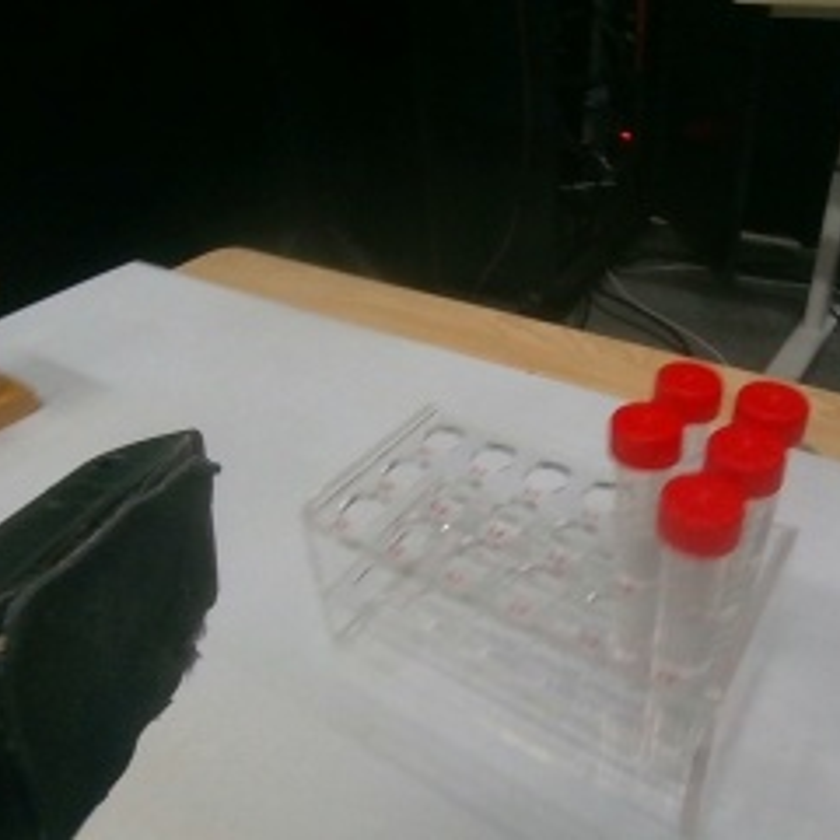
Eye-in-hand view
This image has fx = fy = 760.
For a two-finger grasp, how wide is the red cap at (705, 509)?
~2.0 centimeters.
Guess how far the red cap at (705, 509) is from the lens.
~18.2 centimeters.
